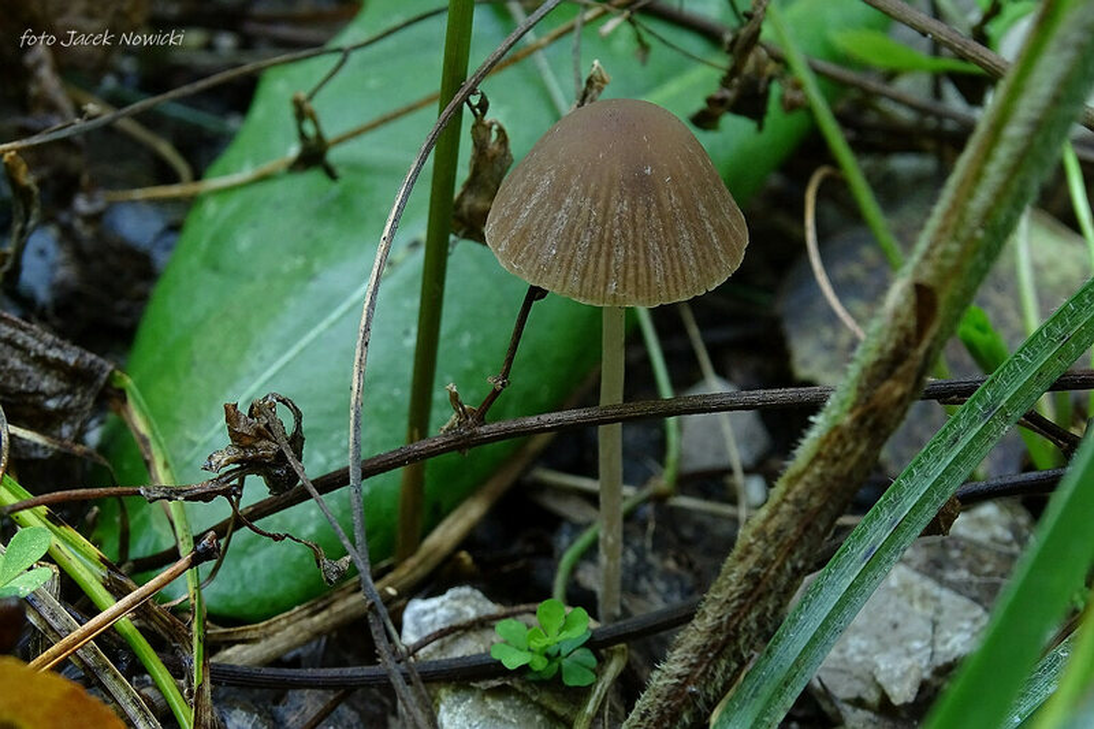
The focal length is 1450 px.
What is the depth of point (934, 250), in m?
0.108
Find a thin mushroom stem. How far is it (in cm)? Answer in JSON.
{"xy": [610, 465], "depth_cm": 14.9}
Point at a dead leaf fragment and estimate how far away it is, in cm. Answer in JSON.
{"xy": [482, 174], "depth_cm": 14.8}
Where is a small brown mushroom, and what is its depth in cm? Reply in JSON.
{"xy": [617, 242], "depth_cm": 12.8}
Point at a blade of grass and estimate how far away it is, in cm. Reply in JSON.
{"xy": [182, 539], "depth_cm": 14.6}
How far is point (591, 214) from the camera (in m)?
0.129
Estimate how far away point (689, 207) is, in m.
0.130
